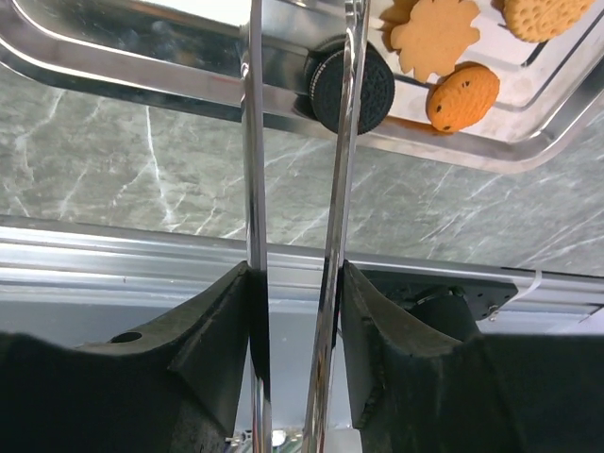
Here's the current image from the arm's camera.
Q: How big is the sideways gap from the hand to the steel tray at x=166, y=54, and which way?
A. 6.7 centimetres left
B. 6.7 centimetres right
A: A. 6.7 centimetres left
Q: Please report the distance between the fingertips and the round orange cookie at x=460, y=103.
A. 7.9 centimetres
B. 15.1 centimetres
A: B. 15.1 centimetres
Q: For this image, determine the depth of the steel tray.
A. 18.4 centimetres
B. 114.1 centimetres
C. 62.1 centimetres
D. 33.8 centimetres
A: A. 18.4 centimetres
